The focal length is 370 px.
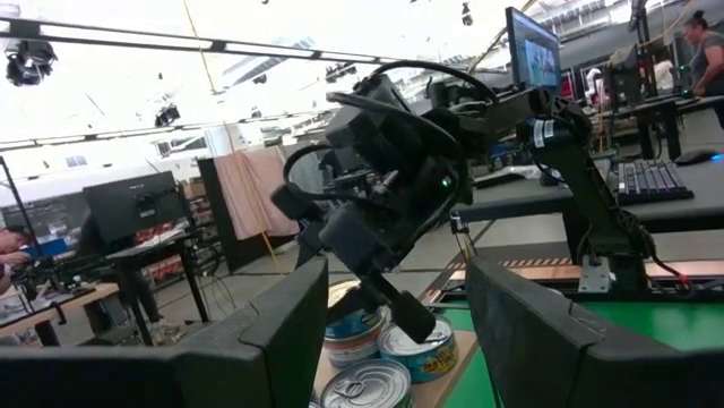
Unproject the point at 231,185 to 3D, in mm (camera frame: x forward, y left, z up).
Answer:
(4950, 1812, 298)

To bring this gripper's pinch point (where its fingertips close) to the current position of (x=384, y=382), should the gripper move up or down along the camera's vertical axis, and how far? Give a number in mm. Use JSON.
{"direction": "down", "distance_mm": 142}

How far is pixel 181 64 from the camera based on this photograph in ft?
15.46

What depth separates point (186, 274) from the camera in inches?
125.85

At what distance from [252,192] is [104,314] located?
2.76 m

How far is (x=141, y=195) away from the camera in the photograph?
2882mm

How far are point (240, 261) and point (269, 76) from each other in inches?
102.30

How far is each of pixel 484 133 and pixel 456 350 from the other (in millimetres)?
227

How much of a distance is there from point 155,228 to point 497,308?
11.015 ft

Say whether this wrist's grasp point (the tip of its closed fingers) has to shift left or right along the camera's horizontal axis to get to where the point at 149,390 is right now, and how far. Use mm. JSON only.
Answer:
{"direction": "left", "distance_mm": 31}

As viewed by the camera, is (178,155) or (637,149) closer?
(637,149)

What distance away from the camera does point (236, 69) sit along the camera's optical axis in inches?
195.99

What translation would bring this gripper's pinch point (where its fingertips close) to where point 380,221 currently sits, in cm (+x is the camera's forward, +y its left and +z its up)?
(18.5, -0.2, 0.8)

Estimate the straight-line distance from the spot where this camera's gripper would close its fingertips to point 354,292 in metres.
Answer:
0.22

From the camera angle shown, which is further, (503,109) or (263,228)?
(263,228)

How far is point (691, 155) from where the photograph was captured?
1181 mm

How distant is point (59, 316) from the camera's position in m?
2.16

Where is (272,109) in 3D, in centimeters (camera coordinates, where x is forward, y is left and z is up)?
(531.9, 135.5, 142.3)

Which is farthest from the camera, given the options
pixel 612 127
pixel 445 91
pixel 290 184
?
pixel 612 127

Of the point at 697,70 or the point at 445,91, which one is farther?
the point at 697,70

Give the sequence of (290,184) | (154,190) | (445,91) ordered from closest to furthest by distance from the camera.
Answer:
(290,184)
(445,91)
(154,190)

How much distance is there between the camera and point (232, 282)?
14.734ft

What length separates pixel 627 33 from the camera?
423.8cm

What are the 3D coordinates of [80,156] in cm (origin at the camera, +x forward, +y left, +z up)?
(412.2, 323.6, 57.3)

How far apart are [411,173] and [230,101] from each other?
5.30 meters

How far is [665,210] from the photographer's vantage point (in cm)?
84.8

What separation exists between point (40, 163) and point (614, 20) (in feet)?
21.96
